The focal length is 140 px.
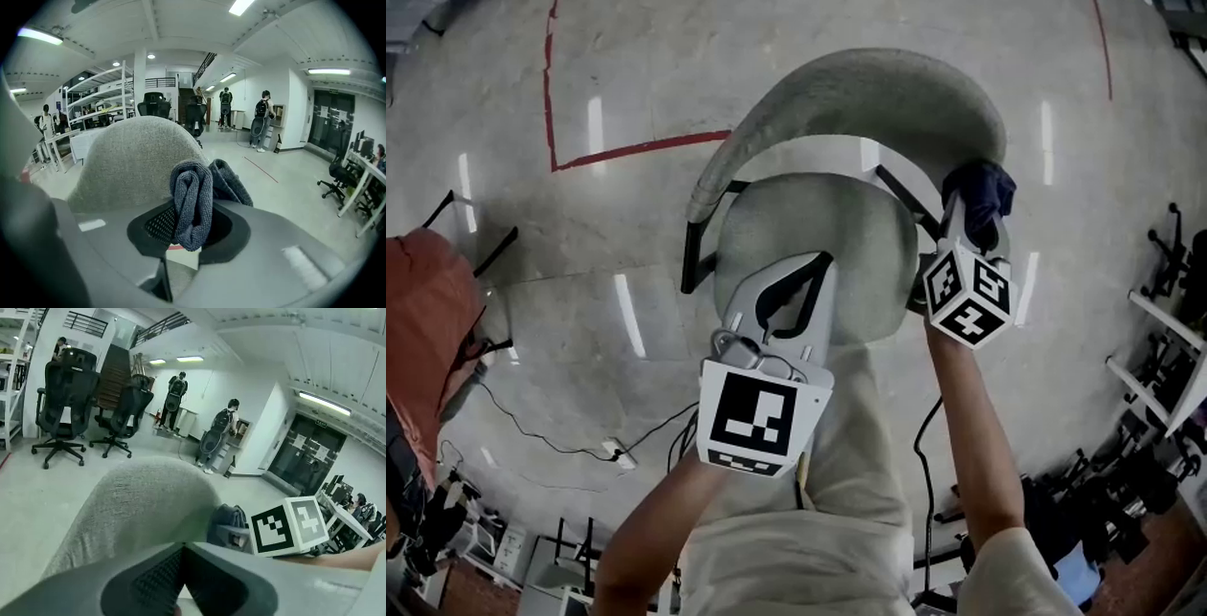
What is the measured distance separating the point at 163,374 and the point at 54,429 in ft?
19.150

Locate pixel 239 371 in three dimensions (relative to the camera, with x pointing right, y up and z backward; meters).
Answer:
(1.173, 2.287, -3.319)

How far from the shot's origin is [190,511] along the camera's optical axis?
1.047ft

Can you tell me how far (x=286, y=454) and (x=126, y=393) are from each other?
4.999 m

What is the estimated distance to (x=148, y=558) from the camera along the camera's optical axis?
7.3 cm

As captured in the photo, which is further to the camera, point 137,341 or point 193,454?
point 137,341

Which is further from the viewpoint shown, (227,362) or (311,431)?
(311,431)

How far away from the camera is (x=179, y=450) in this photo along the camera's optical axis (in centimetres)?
330.6

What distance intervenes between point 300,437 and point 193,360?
14.492 feet

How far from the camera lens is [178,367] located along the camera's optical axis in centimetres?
500.7

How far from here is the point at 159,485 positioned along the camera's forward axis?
0.275m

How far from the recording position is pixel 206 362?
4.107 metres

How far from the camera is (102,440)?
195.0 centimetres

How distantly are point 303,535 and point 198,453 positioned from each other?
3072 mm

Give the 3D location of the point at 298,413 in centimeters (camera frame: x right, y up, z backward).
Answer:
(359.7, 168.9, -433.2)

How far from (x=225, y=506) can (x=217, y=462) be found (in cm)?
285.5

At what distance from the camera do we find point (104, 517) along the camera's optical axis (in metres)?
0.209

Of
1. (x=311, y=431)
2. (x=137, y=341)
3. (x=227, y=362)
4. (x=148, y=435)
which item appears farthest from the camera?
(x=137, y=341)

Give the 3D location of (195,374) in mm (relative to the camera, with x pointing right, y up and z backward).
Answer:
(93, 2869, -4399)

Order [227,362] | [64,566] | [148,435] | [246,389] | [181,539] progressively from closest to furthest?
[64,566] < [181,539] < [148,435] < [246,389] < [227,362]

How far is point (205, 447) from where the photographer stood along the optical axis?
3.050 m

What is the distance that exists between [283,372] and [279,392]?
0.466 metres

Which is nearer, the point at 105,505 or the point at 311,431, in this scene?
the point at 105,505
